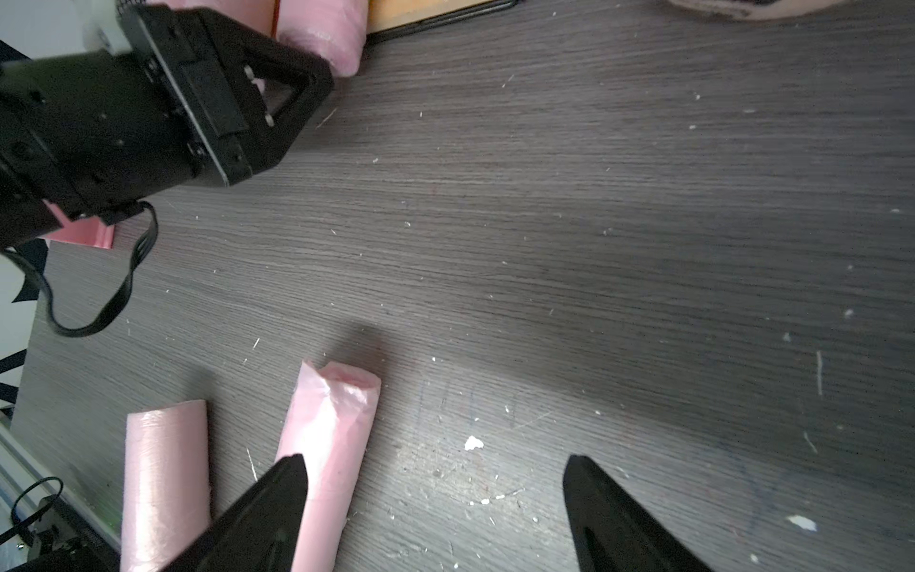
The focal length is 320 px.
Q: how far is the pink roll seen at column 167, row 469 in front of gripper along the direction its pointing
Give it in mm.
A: about 89mm
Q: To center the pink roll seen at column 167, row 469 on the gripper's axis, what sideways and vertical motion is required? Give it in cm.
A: left 20cm and down 13cm
